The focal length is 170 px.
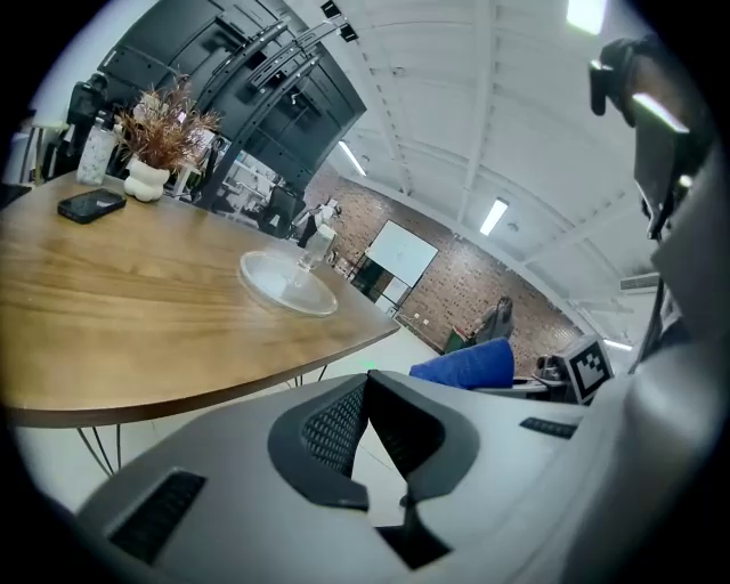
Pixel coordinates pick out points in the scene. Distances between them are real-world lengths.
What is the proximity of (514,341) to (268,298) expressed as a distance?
459.4cm

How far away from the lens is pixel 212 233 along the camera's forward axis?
0.34 meters

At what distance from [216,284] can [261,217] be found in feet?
8.52

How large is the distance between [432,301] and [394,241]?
1539 mm

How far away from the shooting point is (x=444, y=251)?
11.741 ft

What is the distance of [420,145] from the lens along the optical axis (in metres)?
2.27

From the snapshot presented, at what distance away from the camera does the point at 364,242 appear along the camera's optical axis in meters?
4.09

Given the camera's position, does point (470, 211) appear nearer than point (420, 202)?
Yes

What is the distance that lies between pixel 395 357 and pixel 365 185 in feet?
13.65

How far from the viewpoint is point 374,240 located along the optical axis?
3369 mm

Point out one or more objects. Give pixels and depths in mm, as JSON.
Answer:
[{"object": "plate", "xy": [286, 284], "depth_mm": 370}, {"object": "cloth", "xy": [468, 365], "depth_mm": 196}]

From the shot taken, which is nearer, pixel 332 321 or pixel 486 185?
pixel 332 321

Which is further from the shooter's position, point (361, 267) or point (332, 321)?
point (361, 267)

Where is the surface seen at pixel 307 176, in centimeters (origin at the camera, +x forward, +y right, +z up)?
(83.1, -33.0, 64.0)

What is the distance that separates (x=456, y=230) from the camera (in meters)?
3.51

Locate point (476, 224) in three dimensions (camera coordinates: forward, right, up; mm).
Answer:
(3226, 2365, 1441)

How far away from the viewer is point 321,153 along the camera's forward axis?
81.3cm

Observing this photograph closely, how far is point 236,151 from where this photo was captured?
45.3cm
